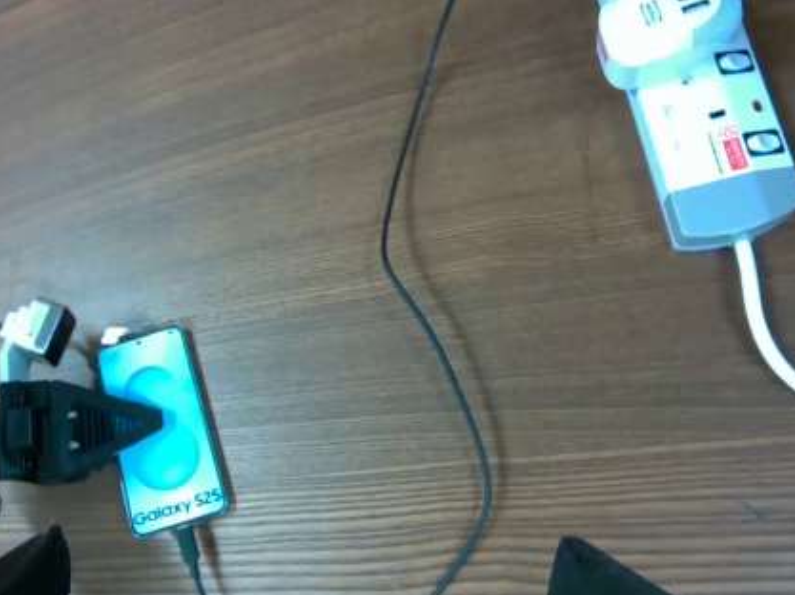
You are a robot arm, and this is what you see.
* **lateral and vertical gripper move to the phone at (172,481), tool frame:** 9.9cm to the left, 20.4cm down
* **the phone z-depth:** 44.1cm
